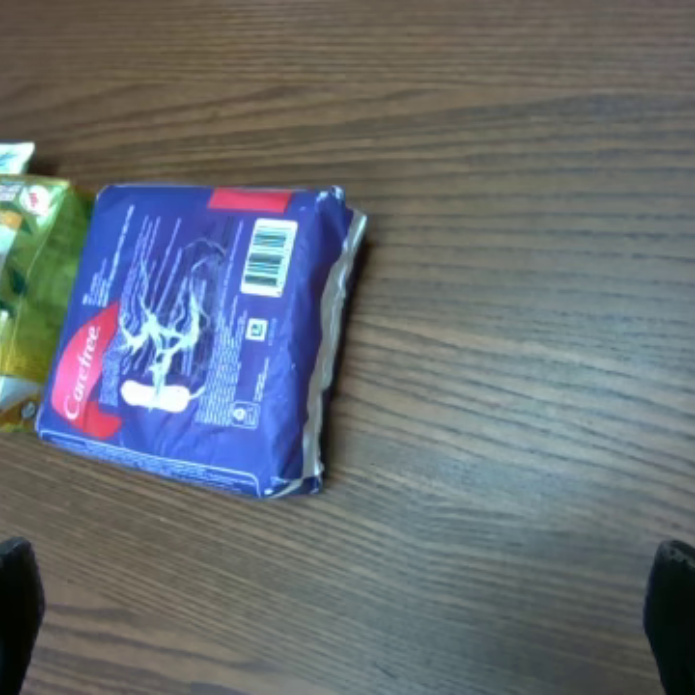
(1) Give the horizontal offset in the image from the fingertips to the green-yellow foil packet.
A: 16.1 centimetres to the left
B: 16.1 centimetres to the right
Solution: A
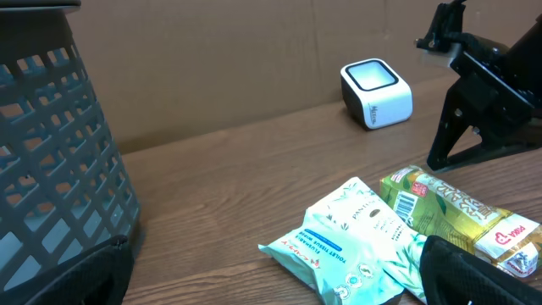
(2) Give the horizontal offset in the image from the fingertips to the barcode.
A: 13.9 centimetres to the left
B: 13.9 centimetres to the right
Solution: B
